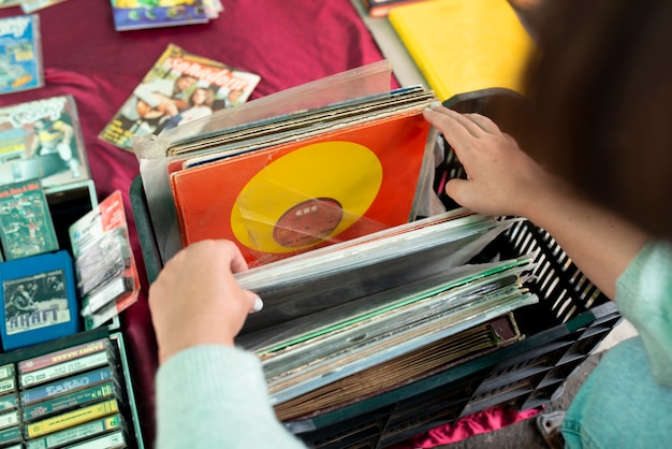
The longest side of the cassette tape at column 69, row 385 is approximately 0.111m.
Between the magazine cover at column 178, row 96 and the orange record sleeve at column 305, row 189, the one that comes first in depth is the orange record sleeve.
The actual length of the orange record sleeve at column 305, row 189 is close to 0.277m.
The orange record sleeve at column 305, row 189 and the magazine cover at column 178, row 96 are 0.415m apart.
